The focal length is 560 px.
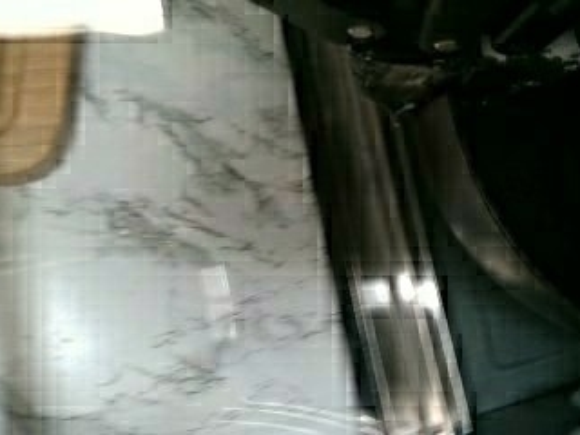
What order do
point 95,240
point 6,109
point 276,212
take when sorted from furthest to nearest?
point 276,212 → point 95,240 → point 6,109

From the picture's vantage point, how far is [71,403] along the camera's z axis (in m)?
0.23

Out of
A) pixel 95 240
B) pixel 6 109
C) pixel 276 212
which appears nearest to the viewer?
pixel 6 109

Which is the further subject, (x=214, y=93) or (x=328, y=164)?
(x=214, y=93)

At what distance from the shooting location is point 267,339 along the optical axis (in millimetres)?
247

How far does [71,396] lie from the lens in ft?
0.74

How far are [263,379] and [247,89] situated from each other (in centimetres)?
13.1

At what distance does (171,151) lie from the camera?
9.77 inches

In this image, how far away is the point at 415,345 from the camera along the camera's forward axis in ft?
0.72

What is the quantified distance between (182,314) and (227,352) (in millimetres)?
25

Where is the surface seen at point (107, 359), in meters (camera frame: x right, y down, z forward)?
(-0.073, 0.057, 0.230)

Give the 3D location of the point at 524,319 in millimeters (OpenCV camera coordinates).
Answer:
(105, 46, 246)

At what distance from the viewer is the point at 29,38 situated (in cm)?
22.1

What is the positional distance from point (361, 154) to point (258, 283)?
2.89 inches

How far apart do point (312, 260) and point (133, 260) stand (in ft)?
0.26

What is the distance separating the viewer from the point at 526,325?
0.25m

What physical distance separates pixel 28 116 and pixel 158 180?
5.5cm

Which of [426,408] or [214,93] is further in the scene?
[214,93]

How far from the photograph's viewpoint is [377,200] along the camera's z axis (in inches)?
8.97

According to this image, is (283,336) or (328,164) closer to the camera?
(328,164)

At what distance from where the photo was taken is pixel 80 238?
23.4 cm

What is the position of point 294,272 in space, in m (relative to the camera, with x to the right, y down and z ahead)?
(0.002, 0.025, 0.254)

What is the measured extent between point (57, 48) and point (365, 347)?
169 mm
